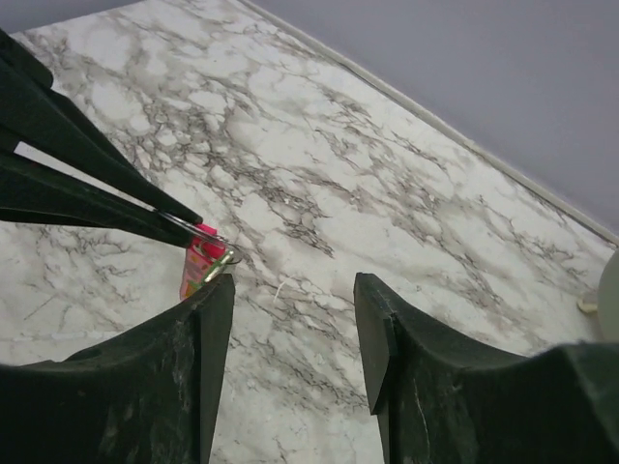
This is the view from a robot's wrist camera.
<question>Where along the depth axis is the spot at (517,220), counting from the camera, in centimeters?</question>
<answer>53.7 cm</answer>
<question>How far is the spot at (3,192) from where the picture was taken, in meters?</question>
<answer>0.101 m</answer>
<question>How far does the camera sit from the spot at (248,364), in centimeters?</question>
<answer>34.4 cm</answer>
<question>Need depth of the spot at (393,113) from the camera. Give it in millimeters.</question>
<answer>620 mm</answer>
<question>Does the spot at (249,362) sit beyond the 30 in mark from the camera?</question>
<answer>nope</answer>
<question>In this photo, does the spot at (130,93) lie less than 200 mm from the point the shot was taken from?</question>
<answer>nope</answer>
